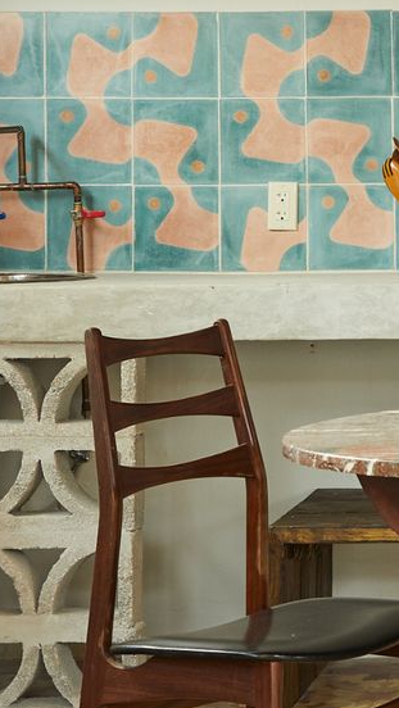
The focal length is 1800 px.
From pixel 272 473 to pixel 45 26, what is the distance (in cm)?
128

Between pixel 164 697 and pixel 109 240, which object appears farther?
pixel 109 240

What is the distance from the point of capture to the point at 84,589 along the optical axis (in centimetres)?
451

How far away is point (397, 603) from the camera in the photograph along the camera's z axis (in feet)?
9.98

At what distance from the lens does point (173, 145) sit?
4579 mm

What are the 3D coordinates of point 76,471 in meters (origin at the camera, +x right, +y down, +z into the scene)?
(-0.30, 0.29, 4.48)

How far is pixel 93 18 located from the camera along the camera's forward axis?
4578mm

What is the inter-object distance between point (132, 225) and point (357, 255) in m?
0.58

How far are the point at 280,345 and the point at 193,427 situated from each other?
0.31m

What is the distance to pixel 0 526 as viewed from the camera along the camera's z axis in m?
4.03

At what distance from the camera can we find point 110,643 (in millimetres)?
2869

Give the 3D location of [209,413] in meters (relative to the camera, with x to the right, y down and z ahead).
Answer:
(0.02, 0.10, 3.17)

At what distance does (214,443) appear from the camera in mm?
4618

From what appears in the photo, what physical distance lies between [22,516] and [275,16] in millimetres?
1436

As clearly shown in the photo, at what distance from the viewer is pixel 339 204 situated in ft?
14.9

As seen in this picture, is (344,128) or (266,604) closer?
(266,604)

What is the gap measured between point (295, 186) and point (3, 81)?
80 centimetres

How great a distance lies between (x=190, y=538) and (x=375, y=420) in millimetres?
1677

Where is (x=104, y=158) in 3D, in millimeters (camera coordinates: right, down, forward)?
(-244, -502, 4599)

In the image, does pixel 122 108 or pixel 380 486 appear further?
pixel 122 108

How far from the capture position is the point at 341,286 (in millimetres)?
3982
